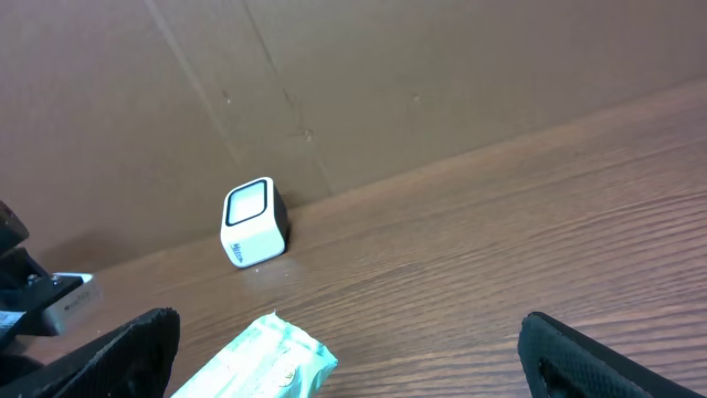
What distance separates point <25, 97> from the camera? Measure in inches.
25.4 in
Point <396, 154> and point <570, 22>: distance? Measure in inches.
12.0 in
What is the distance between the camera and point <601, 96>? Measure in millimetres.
527 mm
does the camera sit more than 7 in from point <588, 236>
Yep
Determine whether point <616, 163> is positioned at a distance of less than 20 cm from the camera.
Nope
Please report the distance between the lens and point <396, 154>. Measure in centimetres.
60.9 cm
